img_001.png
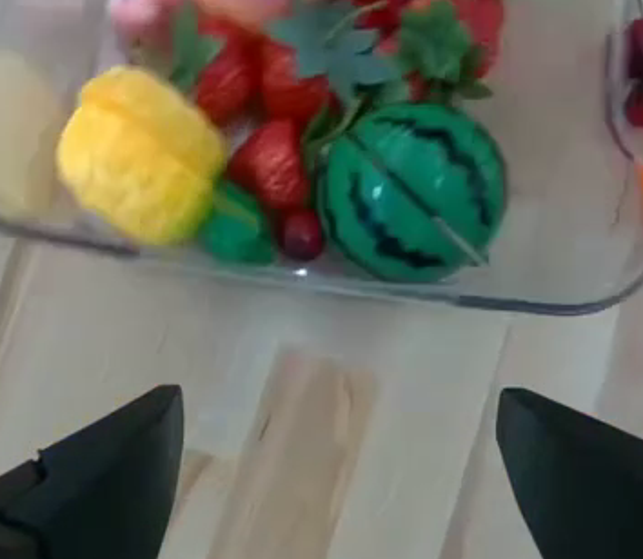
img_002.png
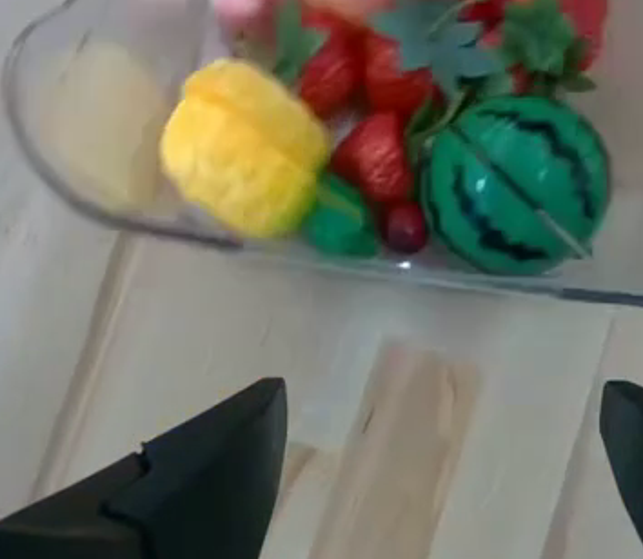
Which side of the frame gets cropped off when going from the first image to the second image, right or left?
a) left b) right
b)
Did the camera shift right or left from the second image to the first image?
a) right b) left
a)
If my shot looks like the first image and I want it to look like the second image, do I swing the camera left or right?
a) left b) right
a)
